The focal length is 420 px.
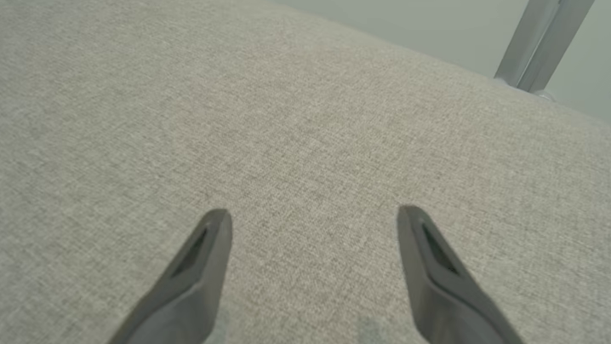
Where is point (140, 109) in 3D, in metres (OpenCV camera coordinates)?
(-0.073, -0.028, 0.186)

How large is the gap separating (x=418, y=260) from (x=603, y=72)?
55.9 centimetres

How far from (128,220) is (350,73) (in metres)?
0.156

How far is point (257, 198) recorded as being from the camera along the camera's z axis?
0.153 m

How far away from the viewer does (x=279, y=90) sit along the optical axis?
0.214 m

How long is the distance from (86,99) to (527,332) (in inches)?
7.69

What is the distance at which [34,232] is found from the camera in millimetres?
129

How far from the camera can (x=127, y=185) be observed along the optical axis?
0.490ft

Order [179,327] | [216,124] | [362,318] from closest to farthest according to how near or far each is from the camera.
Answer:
[179,327] < [362,318] < [216,124]

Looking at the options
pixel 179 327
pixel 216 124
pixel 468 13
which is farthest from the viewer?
pixel 468 13

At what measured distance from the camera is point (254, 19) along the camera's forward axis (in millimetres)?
297

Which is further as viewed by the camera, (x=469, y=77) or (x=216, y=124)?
(x=469, y=77)

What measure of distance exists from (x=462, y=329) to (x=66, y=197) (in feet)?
0.426

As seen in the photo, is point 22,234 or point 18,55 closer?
point 22,234

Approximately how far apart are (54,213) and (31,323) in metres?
0.039

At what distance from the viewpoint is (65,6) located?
0.866 ft

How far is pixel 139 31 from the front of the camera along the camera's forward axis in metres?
0.248

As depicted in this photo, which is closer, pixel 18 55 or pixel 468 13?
pixel 18 55

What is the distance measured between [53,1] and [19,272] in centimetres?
21.9

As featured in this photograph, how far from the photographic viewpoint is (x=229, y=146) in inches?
6.81

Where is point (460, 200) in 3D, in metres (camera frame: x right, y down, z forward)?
(0.063, 0.012, 0.170)

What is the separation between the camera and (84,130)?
0.170m

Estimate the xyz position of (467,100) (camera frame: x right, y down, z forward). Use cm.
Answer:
(9.5, -4.2, 24.8)
